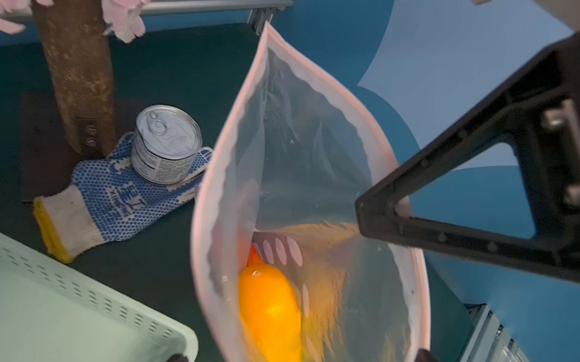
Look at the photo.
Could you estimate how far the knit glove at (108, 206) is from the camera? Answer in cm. 34.7 cm
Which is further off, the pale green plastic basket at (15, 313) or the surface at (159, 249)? the surface at (159, 249)
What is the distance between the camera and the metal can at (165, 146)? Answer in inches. 13.7 in
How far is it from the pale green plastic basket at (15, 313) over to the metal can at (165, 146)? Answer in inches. 7.8 in
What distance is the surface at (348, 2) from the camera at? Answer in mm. 502 mm
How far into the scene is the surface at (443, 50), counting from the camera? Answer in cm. 43.7 cm
